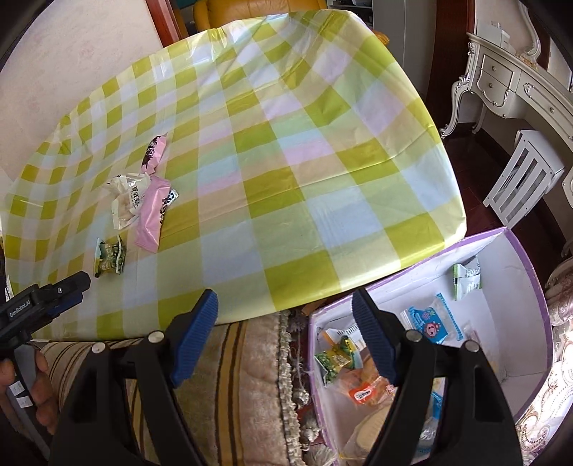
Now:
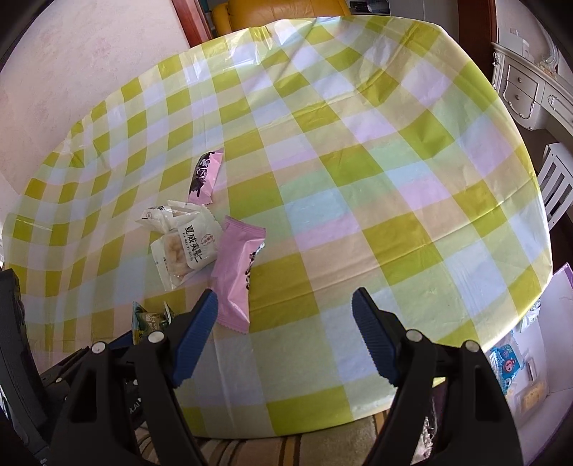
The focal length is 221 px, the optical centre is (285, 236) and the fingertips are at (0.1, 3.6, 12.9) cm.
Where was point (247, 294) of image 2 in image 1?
[159, 226]
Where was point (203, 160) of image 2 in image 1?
[152, 142]
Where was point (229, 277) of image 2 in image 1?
[146, 213]
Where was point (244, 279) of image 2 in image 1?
[158, 216]
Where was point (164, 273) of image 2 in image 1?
[116, 220]
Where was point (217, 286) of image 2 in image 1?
[140, 220]
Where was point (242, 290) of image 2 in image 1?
[156, 223]
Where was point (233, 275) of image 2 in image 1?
[149, 211]
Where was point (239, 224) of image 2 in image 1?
[158, 179]
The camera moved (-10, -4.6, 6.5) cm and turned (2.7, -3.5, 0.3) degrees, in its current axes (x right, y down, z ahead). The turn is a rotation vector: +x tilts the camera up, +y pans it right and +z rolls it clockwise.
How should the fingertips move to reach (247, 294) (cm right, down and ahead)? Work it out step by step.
In image 1: (159, 226)
Lens distortion: too large to triangulate
Depth ≈ 16.8 cm
Right of the camera = (x - centre x) · depth / focal length = (247 - 285) · 16.8 / 221 = -2.9 cm
Down from the camera = (y - centre y) · depth / focal length = (294 - 236) · 16.8 / 221 = 4.4 cm
From the fingertips = (right, down, depth) - fingertips = (-2.9, 4.4, 16.8) - (0.1, 3.6, 12.9) = (-3.0, 0.8, 3.9) cm
Between the fingers? no
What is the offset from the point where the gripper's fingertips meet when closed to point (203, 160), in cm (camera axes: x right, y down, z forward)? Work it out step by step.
In image 1: (152, 142)
Lens distortion: too large to triangulate
Depth ≈ 24.2 cm
Right of the camera ≈ -9.8 cm
Down from the camera ≈ -9.1 cm
From the fingertips = (right, down, depth) - fingertips = (-9.8, -9.1, 24.2) - (0.1, 3.6, 12.9) = (-9.9, -12.7, 11.3) cm
Between the fingers? no
